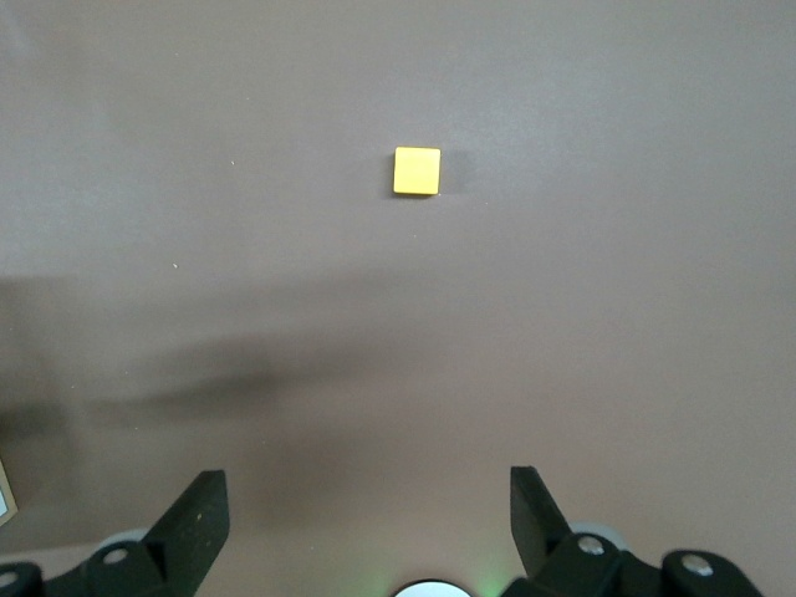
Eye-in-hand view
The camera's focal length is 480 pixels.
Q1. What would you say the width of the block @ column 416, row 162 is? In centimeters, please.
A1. Maybe 5.1 cm.

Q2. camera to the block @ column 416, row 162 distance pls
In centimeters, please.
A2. 54.2 cm or so.

